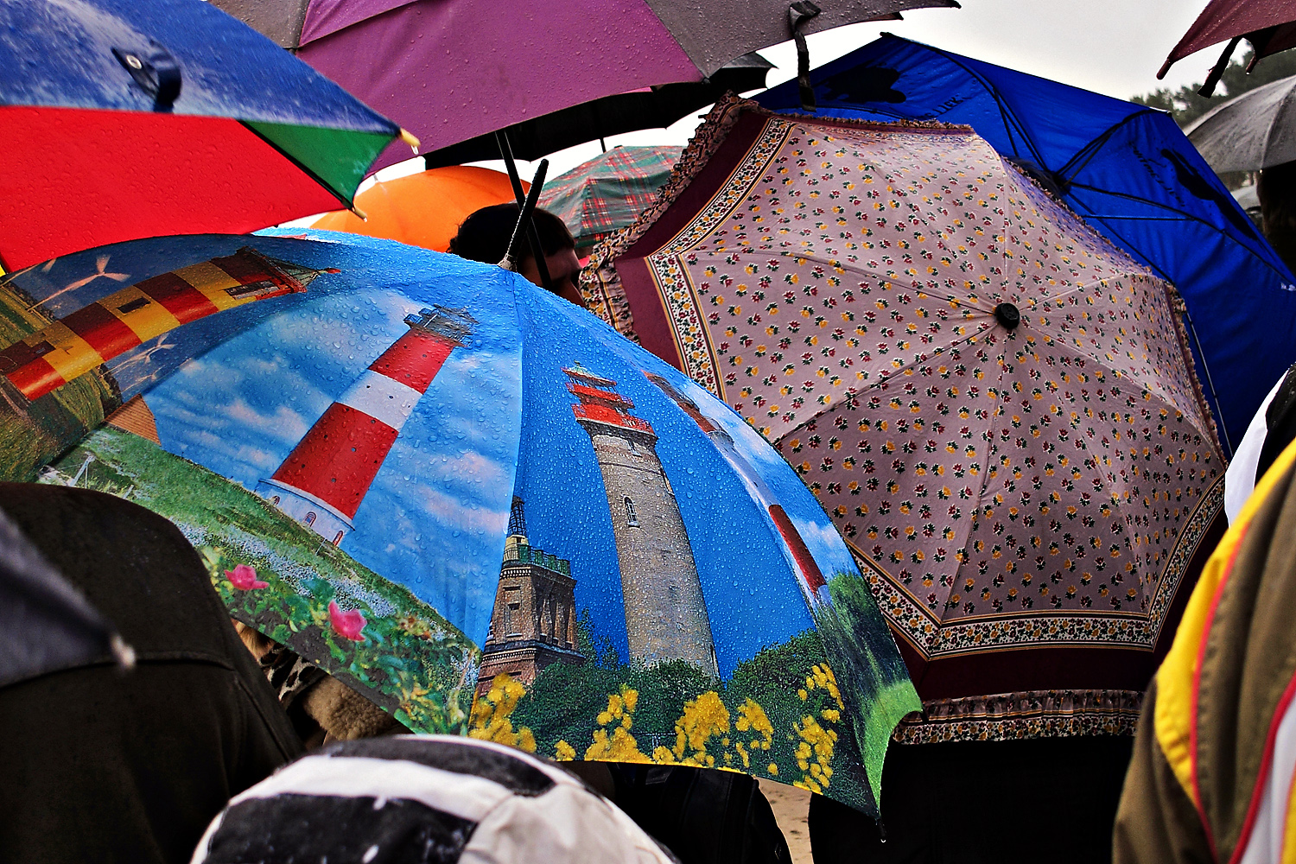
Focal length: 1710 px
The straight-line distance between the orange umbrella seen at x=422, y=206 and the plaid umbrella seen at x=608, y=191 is 0.46 m.
